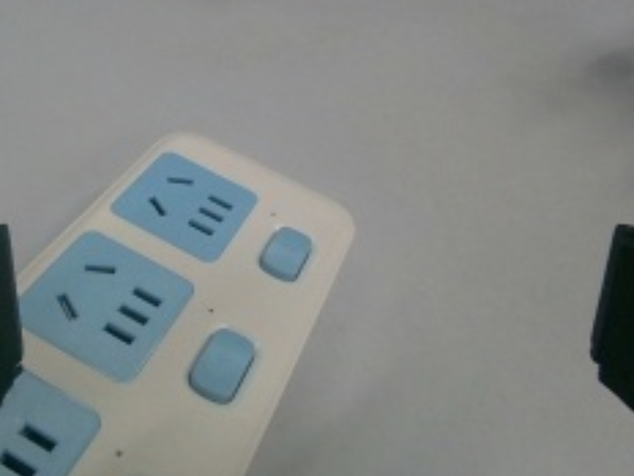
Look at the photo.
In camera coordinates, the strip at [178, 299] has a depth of 15 cm.
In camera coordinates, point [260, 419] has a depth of 14 cm.
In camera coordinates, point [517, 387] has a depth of 21 cm.
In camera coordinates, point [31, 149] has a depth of 21 cm.
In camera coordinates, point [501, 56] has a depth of 37 cm.
